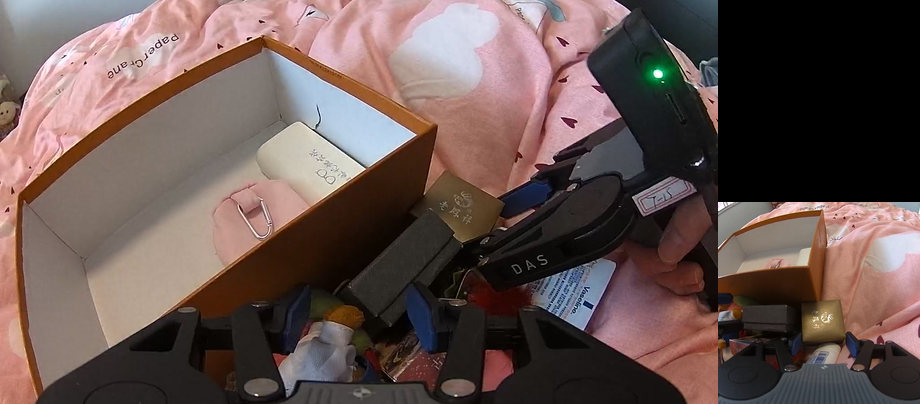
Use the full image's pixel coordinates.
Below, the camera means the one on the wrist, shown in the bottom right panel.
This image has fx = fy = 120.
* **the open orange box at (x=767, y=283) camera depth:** 13.8 centimeters.
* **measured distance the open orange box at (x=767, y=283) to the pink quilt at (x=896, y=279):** 17.0 centimeters.
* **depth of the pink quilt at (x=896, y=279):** 12.9 centimeters.
